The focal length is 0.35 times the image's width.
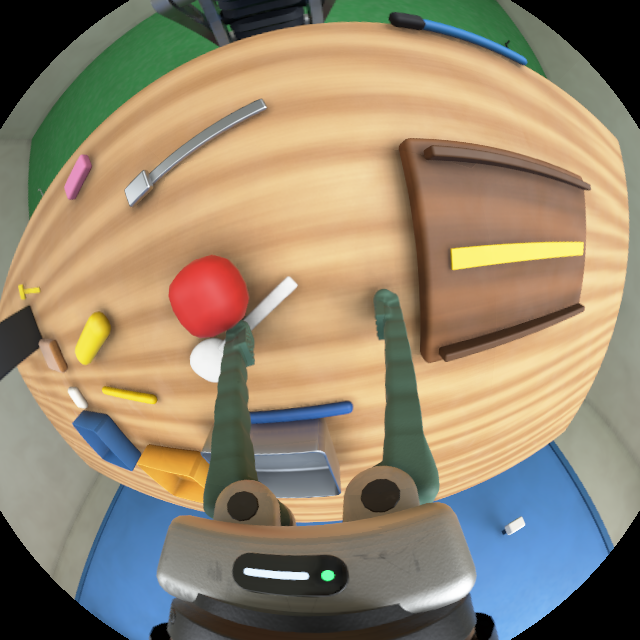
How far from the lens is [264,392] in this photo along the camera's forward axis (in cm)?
21.2

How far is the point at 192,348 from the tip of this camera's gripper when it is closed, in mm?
122

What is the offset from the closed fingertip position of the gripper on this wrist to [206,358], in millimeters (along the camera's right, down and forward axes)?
(-95, 36, 7)

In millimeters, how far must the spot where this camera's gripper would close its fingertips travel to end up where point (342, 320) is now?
26

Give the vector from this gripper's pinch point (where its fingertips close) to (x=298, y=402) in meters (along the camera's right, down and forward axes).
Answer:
(-0.016, 0.086, 0.044)

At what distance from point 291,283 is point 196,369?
0.12 metres

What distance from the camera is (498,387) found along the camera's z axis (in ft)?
0.72

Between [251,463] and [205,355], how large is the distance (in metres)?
0.14

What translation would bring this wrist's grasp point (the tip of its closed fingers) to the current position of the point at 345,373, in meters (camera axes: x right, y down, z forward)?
(0.030, 0.051, 0.029)

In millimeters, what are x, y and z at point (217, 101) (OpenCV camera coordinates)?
(-81, -173, 103)

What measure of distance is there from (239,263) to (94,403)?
42.8 cm

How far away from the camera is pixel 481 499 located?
58.4cm

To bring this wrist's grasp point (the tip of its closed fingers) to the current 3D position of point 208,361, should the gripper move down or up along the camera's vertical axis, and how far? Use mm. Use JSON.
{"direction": "down", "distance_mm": 39}

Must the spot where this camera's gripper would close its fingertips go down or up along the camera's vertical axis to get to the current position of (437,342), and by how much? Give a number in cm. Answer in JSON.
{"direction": "down", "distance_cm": 2.0}

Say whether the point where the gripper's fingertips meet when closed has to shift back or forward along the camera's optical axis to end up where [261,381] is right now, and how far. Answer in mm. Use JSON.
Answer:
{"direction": "forward", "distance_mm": 33}

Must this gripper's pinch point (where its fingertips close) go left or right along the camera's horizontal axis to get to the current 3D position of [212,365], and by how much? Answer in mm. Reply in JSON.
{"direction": "left", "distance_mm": 90}

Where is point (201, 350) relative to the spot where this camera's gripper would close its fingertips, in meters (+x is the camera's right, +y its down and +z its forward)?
(-0.099, 0.029, 0.006)

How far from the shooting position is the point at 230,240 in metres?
0.15

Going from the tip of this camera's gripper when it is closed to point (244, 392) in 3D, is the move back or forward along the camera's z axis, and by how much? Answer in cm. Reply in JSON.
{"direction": "back", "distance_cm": 7.0}

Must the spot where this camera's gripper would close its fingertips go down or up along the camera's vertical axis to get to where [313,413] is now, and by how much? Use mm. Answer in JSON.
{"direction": "down", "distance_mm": 94}
